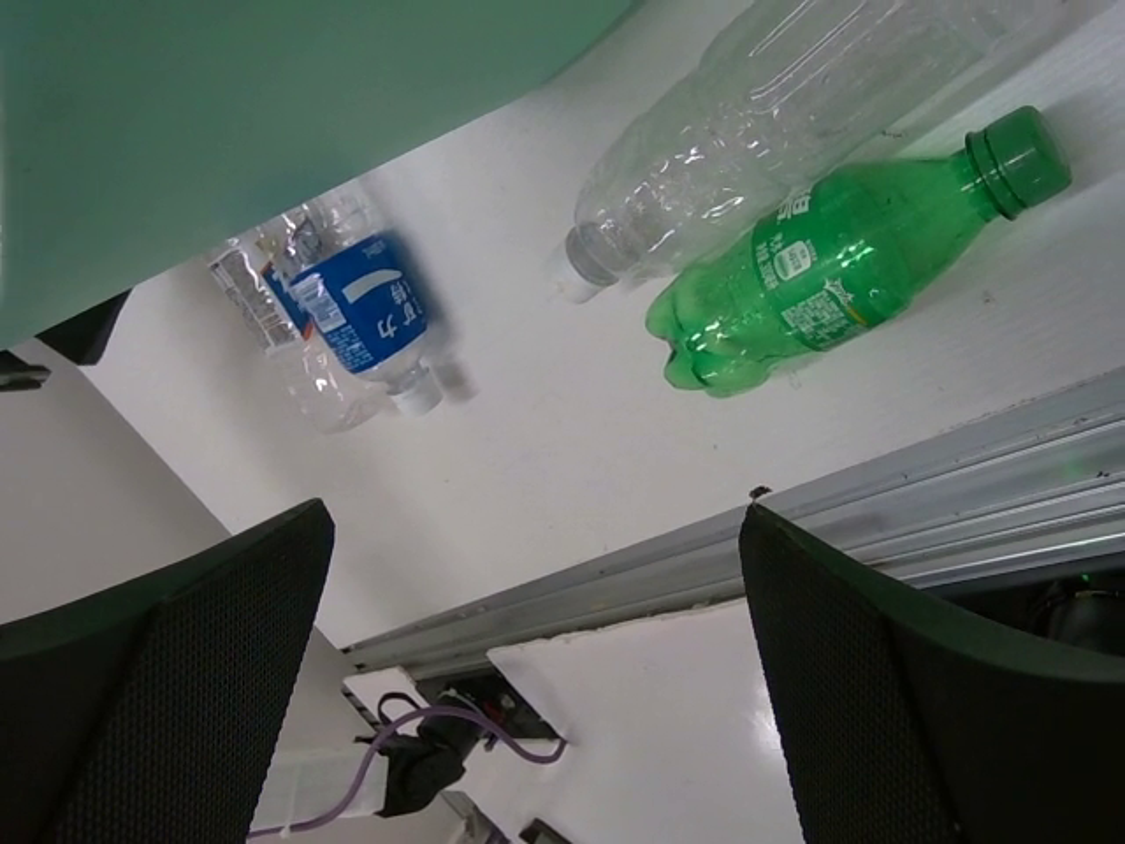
**Question:** How wide is the green bottle, for grasping purposes? No need to be exact.
**Answer:** 5 cm.

**Question:** What's the actual width across the blue label at (x=357, y=294)? No need to be exact.
**Answer:** 6 cm.

**Question:** Quick one: the green bottle or the mint-green bin, which is farther out from the camera?
**Answer:** The green bottle.

**Question:** How far off is the blue label at (x=357, y=294) from whoever took this picture? No need to be exact.
**Answer:** 41 cm.

